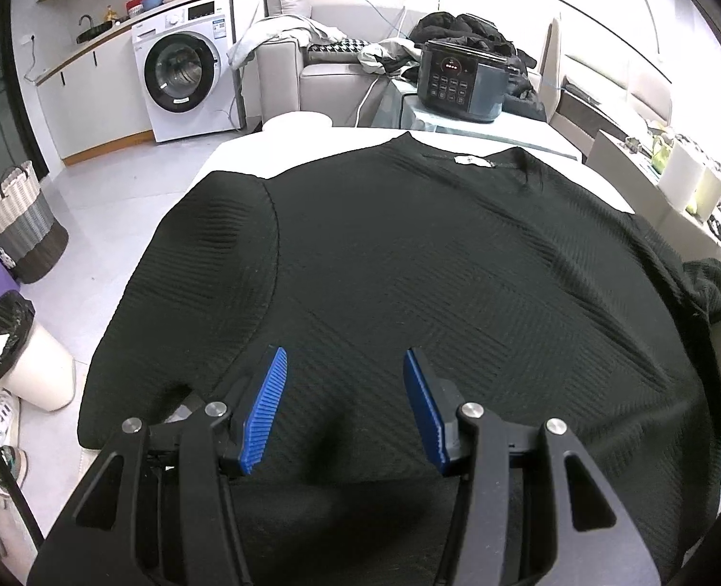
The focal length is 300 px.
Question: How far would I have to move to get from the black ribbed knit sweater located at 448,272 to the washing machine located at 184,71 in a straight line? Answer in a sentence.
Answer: I get 219.3 centimetres.

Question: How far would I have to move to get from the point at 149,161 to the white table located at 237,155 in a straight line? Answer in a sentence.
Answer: I get 180.5 centimetres.

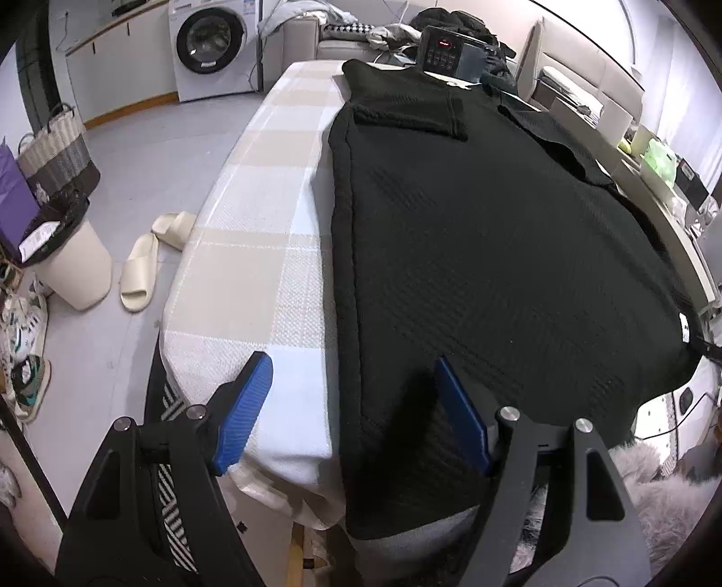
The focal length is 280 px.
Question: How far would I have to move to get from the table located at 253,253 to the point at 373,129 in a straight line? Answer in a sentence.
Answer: I get 20.3 centimetres.

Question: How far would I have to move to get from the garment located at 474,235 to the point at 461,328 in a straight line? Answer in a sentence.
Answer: I get 8.5 centimetres.

